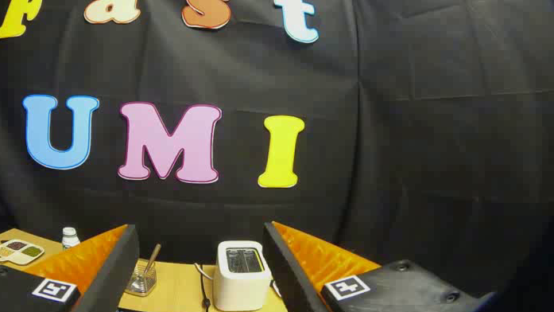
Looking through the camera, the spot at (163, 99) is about 33.8 inches away.
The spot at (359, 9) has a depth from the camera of 43.3 inches.
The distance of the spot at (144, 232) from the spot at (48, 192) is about 17.1 inches.
